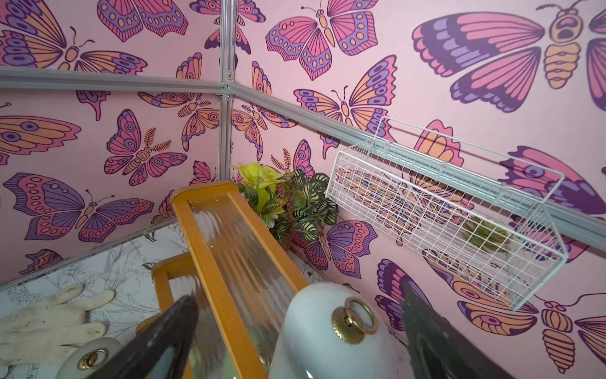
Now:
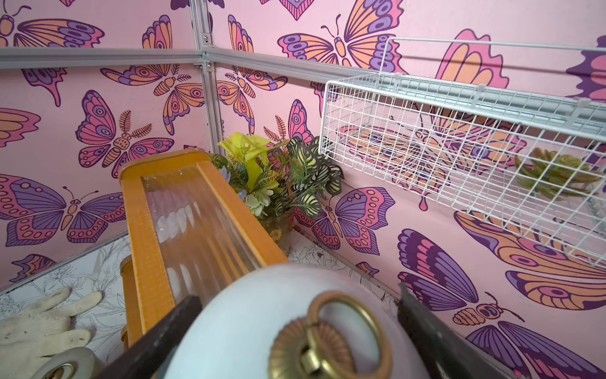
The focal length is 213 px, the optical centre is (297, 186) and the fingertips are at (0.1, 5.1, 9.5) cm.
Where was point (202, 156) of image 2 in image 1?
[232, 187]
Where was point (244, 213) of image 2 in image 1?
[270, 239]
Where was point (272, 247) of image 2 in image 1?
[294, 269]
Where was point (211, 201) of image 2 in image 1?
[243, 226]
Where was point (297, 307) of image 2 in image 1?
[338, 303]
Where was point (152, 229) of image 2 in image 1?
[206, 246]
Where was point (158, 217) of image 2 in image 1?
[206, 236]
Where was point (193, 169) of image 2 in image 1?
[225, 197]
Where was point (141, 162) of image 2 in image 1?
[188, 189]
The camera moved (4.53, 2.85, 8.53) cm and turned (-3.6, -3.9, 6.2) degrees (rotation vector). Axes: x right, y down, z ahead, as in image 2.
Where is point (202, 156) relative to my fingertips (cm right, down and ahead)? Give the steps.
In image 1: (232, 187)
Lens distortion: small
Corrected for the turn = (232, 187) rotated by (3.6, 3.9, -6.2) degrees = (247, 180)
Disparity in x = 247 - 202 = 45 px
Pixels from centre = 247 - 297 = -50 px
Depth = (focal length * move right - pixels from centre * move ahead) / disparity = (213 * 4.53 - (-50) * 8.53) / 45 = (964.89 - (-426.5)) / 45 = 1391.39 / 45 = 30.9 cm
Right of the camera: about -13.9 cm
Down from the camera: about -4.0 cm
From the fingertips = (right, down, depth) - fingertips = (-13.9, -4.0, 30.9) - (0.1, 5.1, 9.5) = (-14.0, -9.1, 21.4) cm
Between the fingers? no
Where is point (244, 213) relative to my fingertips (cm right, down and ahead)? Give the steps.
In image 1: (270, 239)
Lens distortion: small
Corrected for the turn = (270, 239) rotated by (3.6, 3.9, -6.2) degrees = (290, 227)
Disparity in x = 290 - 244 = 46 px
Pixels from centre = 290 - 297 = -7 px
Depth = (focal length * move right - pixels from centre * move ahead) / disparity = (213 * 4.53 - (-7) * 8.53) / 46 = (964.89 - (-59.71)) / 46 = 1024.6 / 46 = 22.3 cm
Right of the camera = (x - centre x) * depth / focal length = (244 - 297) * 22.3 / 213 = -5.5 cm
Down from the camera = (y - centre y) * depth / focal length = (213 - 186) * 22.3 / 213 = 2.8 cm
From the fingertips = (right, down, depth) - fingertips = (-5.5, 2.8, 22.3) - (0.1, 5.1, 9.5) = (-5.6, -2.3, 12.8) cm
Between the fingers? no
